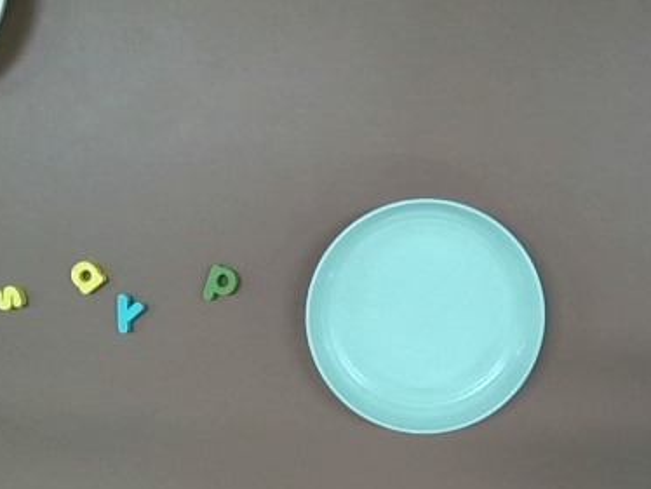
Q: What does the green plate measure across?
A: Around 19.7 centimeters.
